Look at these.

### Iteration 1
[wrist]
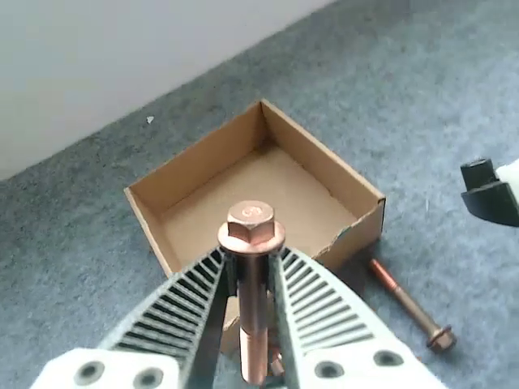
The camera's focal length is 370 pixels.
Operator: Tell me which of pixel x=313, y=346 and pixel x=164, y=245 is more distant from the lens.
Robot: Pixel x=164, y=245.
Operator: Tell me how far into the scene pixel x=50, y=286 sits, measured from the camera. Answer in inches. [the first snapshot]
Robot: ~13.5 in.

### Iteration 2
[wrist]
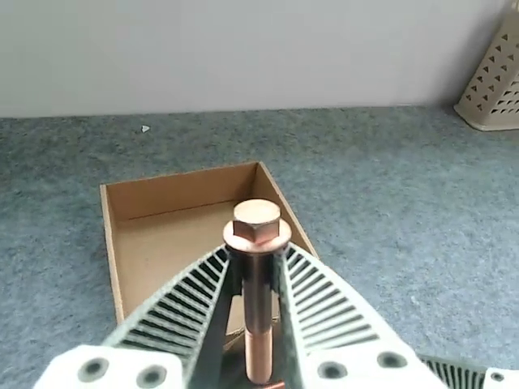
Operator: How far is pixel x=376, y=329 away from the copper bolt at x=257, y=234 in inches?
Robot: ~1.8 in.
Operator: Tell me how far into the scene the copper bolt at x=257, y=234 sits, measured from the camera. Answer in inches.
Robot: ~4.6 in.

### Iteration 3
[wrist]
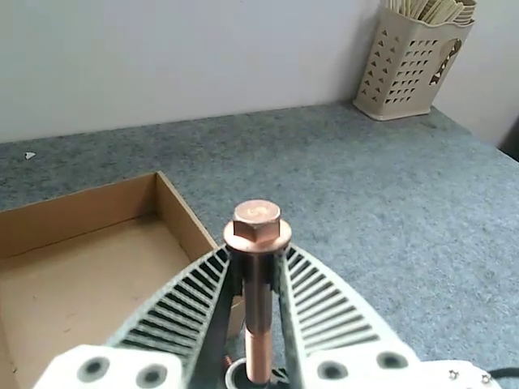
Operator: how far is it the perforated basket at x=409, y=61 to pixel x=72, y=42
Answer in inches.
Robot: ~18.6 in.
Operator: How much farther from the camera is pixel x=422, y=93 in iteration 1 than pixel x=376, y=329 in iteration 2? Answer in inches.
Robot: 11.3 in.
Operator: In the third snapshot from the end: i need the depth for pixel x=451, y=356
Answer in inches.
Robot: ~9.4 in.
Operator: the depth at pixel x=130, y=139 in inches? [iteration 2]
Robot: ~17.2 in.
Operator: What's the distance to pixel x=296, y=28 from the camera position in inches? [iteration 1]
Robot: ~19.1 in.
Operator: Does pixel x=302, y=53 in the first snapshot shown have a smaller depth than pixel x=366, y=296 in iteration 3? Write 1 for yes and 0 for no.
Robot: 0
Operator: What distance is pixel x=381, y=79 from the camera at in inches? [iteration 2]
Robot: ~21.6 in.
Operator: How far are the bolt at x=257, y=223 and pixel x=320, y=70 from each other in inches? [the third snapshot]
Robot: ~20.6 in.
